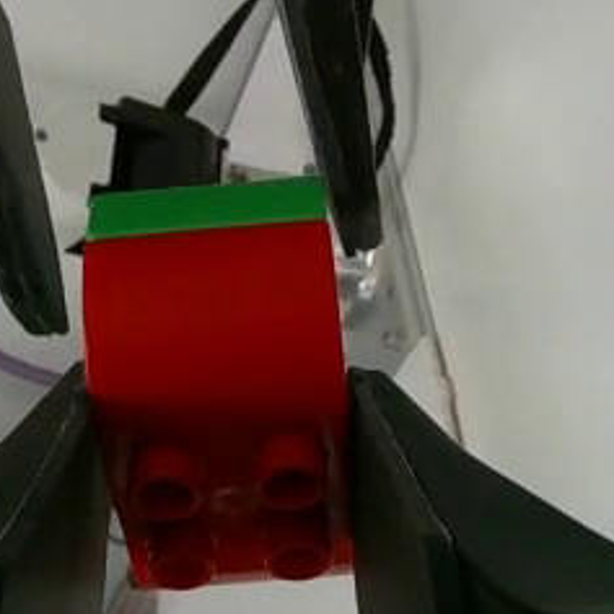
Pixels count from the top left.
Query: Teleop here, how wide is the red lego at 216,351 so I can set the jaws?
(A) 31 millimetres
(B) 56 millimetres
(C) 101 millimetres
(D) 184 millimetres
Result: A
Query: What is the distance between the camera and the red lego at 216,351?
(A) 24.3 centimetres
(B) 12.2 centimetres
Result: B
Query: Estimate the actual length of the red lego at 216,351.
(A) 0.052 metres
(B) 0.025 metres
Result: A
